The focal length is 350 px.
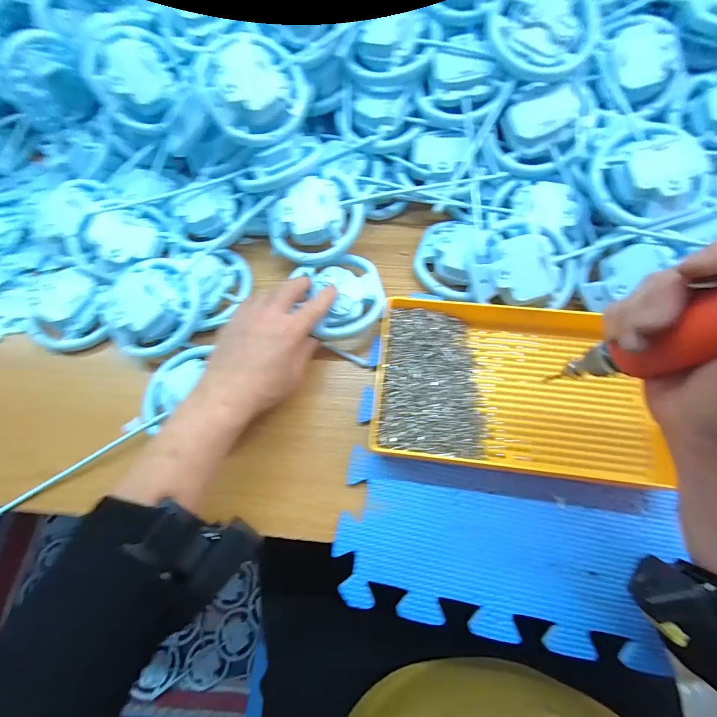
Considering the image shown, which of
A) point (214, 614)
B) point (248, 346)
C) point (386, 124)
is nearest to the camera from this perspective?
point (248, 346)

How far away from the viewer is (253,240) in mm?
423

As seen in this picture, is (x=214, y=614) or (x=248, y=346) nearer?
(x=248, y=346)

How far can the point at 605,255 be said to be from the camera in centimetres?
35.2

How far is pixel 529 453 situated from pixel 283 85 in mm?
424

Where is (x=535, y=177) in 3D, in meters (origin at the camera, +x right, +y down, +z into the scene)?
(0.189, -0.194, 0.370)

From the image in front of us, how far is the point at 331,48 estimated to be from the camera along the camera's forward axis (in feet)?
1.19

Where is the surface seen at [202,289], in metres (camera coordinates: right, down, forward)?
(-0.161, -0.071, 0.358)

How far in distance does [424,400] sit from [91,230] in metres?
0.39

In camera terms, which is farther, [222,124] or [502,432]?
[222,124]

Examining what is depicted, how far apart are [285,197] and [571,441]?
14.20 inches

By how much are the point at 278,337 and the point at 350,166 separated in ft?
0.76

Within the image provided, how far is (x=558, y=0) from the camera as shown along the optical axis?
1.107ft

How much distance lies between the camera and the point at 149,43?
39.4cm

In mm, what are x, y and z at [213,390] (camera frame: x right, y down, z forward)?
(-105, 23, 252)

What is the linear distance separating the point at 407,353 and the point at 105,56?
46.4cm

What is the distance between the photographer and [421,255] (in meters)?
0.38

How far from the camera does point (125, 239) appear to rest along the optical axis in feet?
1.23

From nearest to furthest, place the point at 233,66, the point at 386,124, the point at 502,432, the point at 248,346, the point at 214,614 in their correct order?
the point at 248,346
the point at 502,432
the point at 233,66
the point at 386,124
the point at 214,614

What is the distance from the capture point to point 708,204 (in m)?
0.33

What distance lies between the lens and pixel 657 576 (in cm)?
20.8

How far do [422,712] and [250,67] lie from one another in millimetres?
585

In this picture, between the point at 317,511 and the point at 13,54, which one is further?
the point at 13,54
